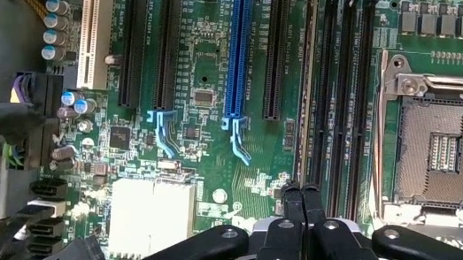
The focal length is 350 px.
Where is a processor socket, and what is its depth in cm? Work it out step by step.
Position in the image: (442, 141)
Edge pixels: (444, 225), (457, 76)
Size in the image = sqrt((457 - 444)^2 + (225 - 76)^2) = 150 px
Physical size ≈ 8.1 cm
Distance = focal length * physical size / size in the image = 350 * 8.1 / 150 = 18.9 cm
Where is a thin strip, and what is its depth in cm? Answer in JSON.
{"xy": [307, 77], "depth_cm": 19.2}
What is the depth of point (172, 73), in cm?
19.6
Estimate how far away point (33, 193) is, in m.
0.198
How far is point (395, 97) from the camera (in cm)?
18.9
